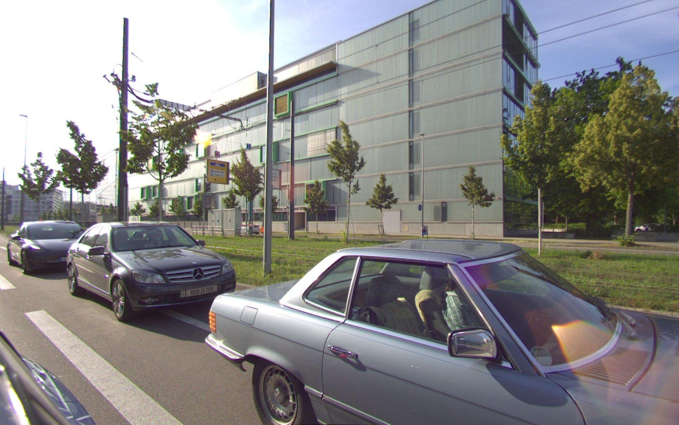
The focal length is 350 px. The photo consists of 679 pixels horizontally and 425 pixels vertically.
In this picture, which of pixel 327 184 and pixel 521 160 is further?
pixel 327 184

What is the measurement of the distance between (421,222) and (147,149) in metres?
32.6

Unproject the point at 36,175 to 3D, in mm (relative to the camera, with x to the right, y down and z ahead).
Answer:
(-22800, -2686, 27024)

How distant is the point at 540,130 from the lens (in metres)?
13.0

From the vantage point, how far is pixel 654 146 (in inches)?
832

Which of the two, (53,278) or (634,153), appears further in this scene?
(634,153)

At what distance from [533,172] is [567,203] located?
76.4 ft

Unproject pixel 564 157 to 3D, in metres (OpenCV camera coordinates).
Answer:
(8.58, -1.96, 13.12)

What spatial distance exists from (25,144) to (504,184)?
1730 inches

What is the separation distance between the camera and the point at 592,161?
23376 mm

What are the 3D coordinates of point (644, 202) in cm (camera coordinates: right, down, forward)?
(2915, -83, 3312)

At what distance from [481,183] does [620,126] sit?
34.3 ft

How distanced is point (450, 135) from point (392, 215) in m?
11.2

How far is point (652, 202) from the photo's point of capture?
106 feet

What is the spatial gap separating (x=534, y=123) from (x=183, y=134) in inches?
523

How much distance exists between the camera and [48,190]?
91.1 feet

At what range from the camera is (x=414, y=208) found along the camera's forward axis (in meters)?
41.3

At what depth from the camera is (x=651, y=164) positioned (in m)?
22.4

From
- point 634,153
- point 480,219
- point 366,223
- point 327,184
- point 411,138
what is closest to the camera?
point 634,153

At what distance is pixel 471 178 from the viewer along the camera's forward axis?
103 ft

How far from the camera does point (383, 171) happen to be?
4445 centimetres

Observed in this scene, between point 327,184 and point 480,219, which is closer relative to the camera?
point 480,219

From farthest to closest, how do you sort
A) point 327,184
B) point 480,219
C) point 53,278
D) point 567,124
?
point 327,184, point 480,219, point 567,124, point 53,278
